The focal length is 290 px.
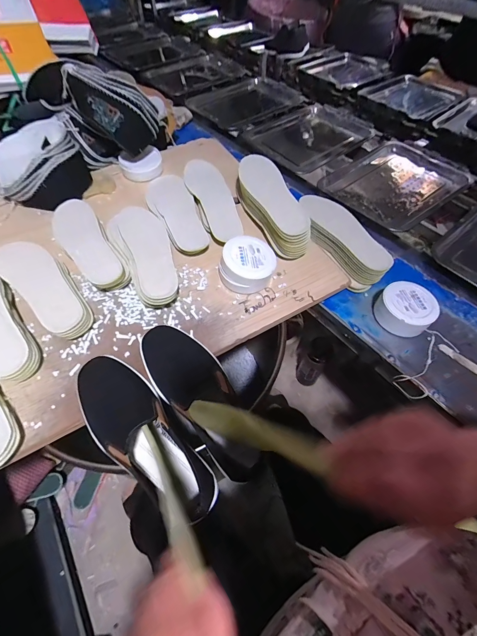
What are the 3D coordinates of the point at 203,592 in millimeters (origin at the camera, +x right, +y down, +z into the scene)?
(-23, 182, 194)

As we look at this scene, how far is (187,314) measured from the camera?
0.542 metres

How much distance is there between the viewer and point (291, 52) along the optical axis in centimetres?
148.7

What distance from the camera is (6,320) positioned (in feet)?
1.555

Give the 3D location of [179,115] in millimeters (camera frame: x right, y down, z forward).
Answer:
(-213, -726, 1053)

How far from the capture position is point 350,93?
3.974 feet

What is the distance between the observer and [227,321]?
541mm

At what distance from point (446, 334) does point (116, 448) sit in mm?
614

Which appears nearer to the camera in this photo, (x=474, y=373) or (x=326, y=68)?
(x=474, y=373)

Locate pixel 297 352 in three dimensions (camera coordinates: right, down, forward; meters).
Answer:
(0.236, 0.136, 1.174)

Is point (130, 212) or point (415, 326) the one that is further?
point (130, 212)

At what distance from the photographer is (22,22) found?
2.530ft

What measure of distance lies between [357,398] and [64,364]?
90.7cm

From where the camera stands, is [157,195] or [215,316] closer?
[215,316]

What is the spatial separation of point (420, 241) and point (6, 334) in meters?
1.646

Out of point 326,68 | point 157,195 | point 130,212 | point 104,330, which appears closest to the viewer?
point 104,330

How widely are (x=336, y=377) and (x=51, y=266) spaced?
3.005ft

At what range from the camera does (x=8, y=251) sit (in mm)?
554

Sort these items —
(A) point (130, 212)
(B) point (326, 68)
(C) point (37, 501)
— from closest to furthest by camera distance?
(A) point (130, 212), (C) point (37, 501), (B) point (326, 68)

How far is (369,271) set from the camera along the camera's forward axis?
60.1 cm

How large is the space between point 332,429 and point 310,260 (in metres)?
0.689

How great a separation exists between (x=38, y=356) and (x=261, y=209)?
0.494 meters

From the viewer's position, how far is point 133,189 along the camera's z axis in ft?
2.367
